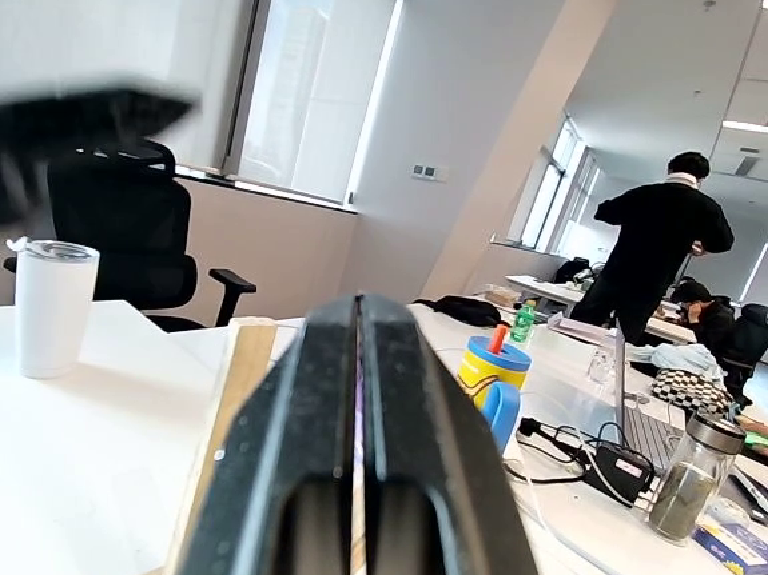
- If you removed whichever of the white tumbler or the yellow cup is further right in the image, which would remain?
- The white tumbler
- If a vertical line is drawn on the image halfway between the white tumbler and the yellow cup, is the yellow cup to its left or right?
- Right
